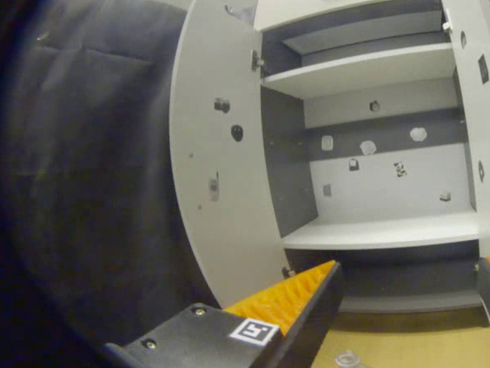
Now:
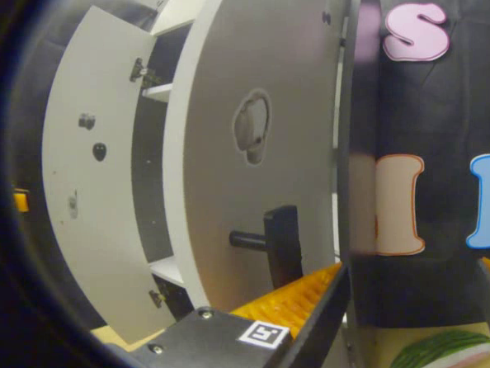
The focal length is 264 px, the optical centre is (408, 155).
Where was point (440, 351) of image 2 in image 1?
out of view
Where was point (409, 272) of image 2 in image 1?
out of view
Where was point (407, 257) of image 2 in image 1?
out of view
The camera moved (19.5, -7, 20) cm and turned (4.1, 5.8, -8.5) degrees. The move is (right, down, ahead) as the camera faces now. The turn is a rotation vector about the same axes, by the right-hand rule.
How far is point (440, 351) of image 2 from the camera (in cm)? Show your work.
In image 1: out of view, so can't triangulate
Depth ≈ 49.6 cm
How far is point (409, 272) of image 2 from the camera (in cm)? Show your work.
In image 1: out of view, so can't triangulate
Depth ≈ 70.2 cm
